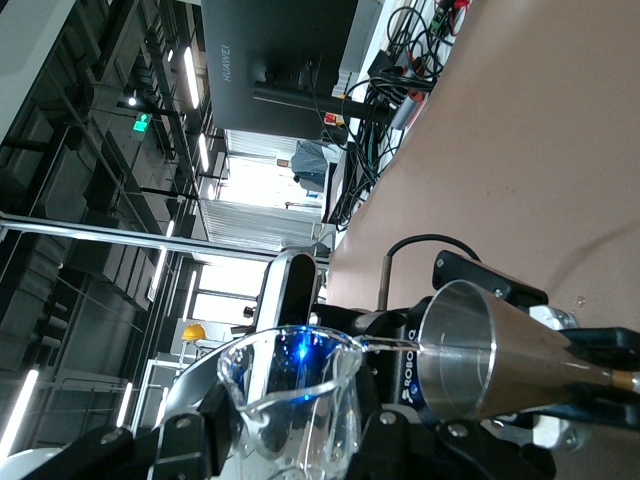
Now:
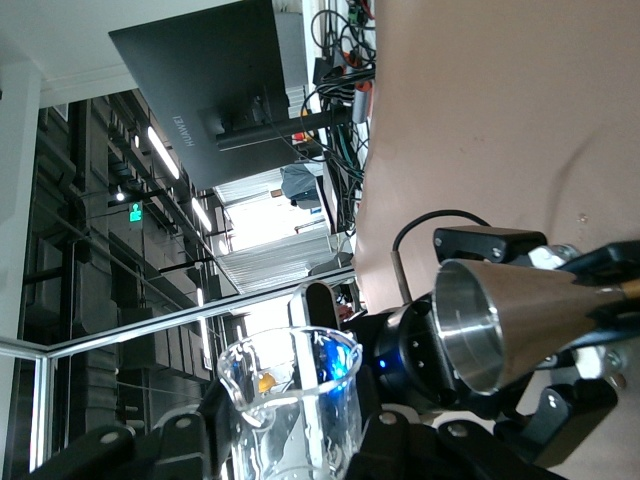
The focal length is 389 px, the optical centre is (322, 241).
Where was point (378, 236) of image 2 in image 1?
[366, 241]
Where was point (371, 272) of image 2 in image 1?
[345, 272]
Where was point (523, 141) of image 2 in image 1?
[553, 207]
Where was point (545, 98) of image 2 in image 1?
[593, 176]
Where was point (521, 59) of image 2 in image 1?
[586, 130]
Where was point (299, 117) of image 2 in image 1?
[341, 99]
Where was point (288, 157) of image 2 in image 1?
[313, 132]
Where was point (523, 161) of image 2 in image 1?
[544, 226]
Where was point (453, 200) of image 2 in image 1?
[459, 236]
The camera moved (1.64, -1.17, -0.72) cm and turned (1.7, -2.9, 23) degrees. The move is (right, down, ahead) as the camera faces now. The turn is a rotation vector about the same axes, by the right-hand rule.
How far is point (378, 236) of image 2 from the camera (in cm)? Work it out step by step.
Match in image 1: (366, 241)
Lens distortion: small
Corrected for the turn = (366, 241) rotated by (-1.7, 2.9, -23) degrees = (384, 231)
Parallax in x = 384 - 378 = 6 px, too small to triangulate
Depth ≈ 93.2 cm
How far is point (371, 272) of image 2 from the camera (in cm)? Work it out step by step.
Match in image 1: (345, 272)
Lens distortion: small
Corrected for the turn = (345, 272) rotated by (-1.7, 2.9, -23) degrees = (377, 268)
Parallax in x = 377 - 371 = 6 px, too small to triangulate
Depth ≈ 113.9 cm
